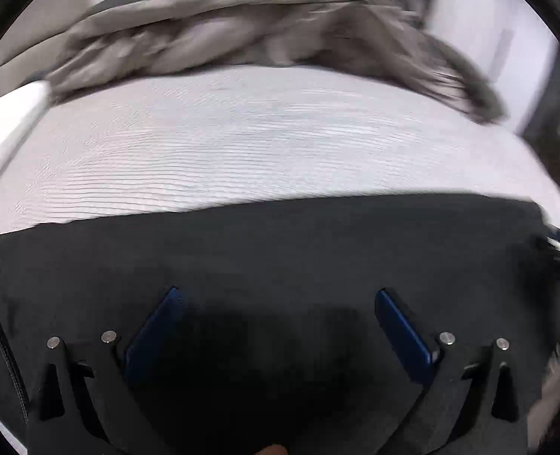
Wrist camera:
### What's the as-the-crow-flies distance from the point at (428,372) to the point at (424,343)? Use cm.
It's about 1.2 cm.

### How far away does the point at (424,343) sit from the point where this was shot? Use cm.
Somewhere near 6.3 cm.

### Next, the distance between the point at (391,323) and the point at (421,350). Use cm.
Somewhere around 2.9 cm.

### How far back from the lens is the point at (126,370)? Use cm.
5.1 cm from the camera.

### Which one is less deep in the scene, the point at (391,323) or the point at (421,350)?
The point at (421,350) is closer.

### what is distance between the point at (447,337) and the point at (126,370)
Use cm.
Estimated: 11.2 cm.

